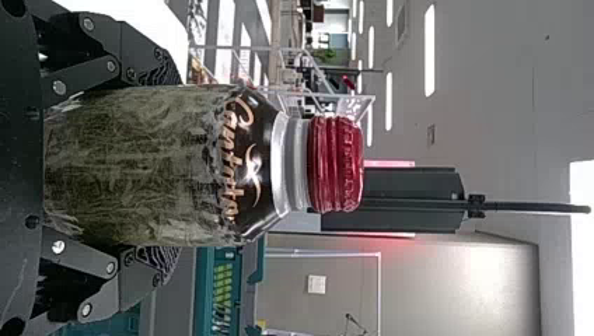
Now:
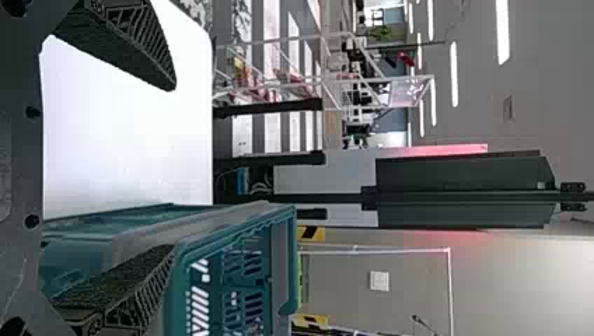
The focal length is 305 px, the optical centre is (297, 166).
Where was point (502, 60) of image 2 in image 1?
[428, 93]
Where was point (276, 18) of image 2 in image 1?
[230, 27]
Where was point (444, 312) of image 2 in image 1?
[373, 312]
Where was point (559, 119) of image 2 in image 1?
[469, 147]
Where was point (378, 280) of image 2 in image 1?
[316, 284]
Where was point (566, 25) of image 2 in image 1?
[476, 71]
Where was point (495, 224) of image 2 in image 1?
[418, 228]
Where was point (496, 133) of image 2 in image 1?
[421, 156]
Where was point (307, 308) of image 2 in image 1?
hidden
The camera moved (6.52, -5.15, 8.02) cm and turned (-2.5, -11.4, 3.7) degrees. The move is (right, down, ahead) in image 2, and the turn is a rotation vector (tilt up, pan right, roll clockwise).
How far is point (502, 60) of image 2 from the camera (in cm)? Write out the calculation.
Same point in image 1: (428, 93)
Lens distortion: small
Corrected for the turn = (428, 93) rotated by (2.5, 11.4, -3.7) degrees = (504, 58)
Disparity in x = 504 − 502 = 2 px, too small to triangulate
Estimated depth ≈ 374.8 cm
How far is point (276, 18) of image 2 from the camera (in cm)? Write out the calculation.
Same point in image 1: (230, 27)
Lens distortion: small
Corrected for the turn = (230, 27) rotated by (2.5, 11.4, -3.7) degrees = (282, 17)
Disparity in x = 282 − 276 = 6 px, too small to triangulate
Estimated depth ≈ 376.8 cm
